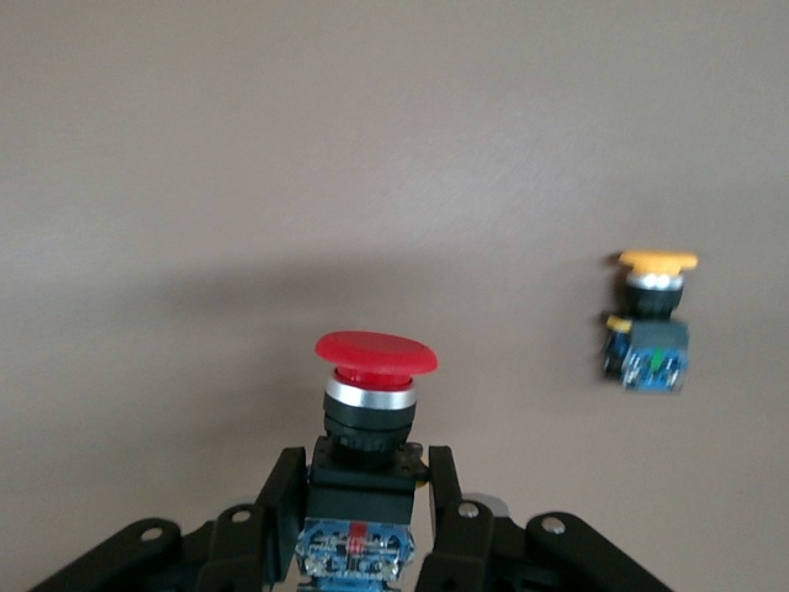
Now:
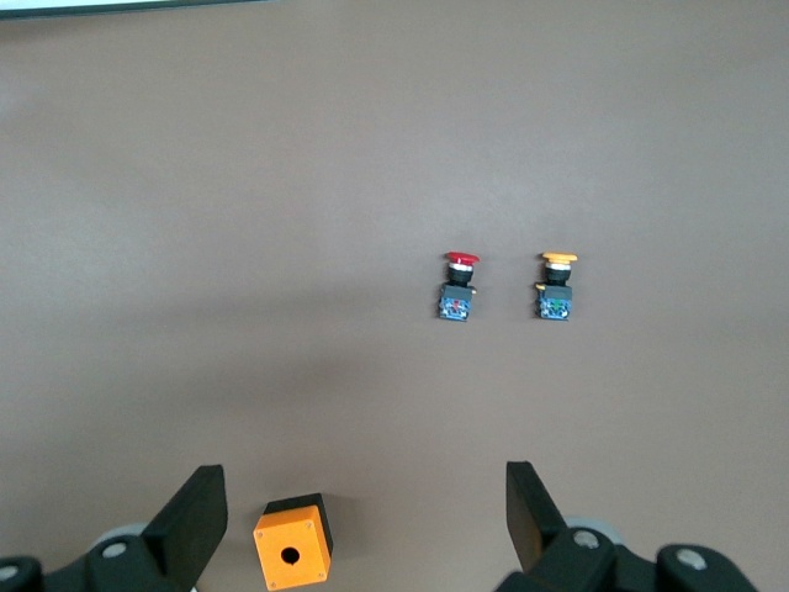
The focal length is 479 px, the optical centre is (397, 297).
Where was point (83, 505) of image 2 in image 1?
out of view
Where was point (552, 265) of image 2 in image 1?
[644, 279]
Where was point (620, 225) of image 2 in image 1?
[773, 186]
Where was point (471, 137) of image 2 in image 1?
[459, 17]
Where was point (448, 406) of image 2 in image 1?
hidden
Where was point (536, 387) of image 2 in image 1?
[609, 512]
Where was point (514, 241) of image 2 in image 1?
[558, 231]
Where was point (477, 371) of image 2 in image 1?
[494, 490]
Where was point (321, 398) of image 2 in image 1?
hidden
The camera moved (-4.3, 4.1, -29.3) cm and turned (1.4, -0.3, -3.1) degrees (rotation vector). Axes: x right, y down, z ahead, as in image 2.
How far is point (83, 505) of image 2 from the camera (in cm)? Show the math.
Match in image 1: out of view, so can't triangulate
Depth: about 61.1 cm
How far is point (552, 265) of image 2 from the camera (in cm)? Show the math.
Match in image 1: (644, 279)
Lens distortion: small
With the camera's turn undone = (644, 279) rotated by (-1.4, 0.3, 3.1) degrees = (647, 304)
Shift in x = 647 - 552 = 95 px
Pixels from centre = 647 - 397 = 250 px
Depth = (focal length * move right - pixels from centre * move ahead) / shift = (479 * (-4.3) - 250 * (-29.3)) / 95 = (-2059.7 - (-7325)) / 95 = 5265.3 / 95 = 55.4 cm
